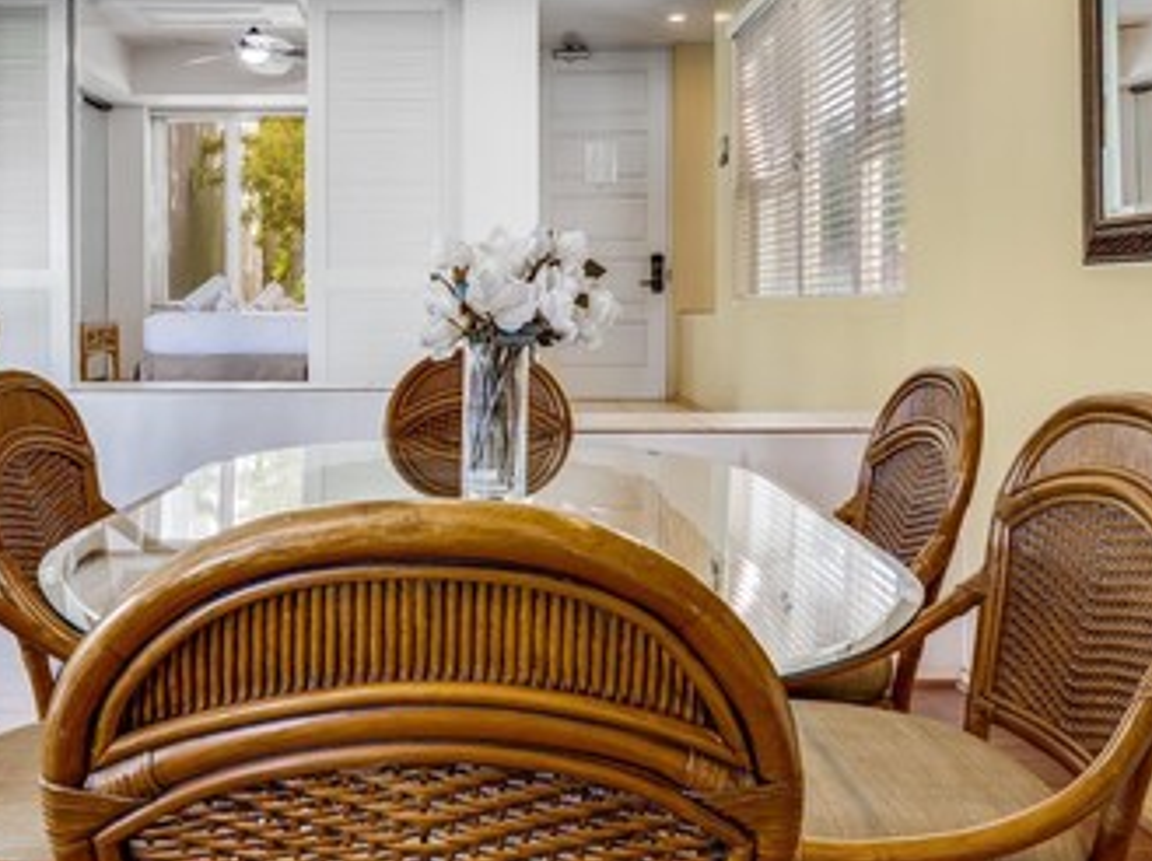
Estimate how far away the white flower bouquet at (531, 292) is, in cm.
173.2
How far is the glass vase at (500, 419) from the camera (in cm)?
179.3
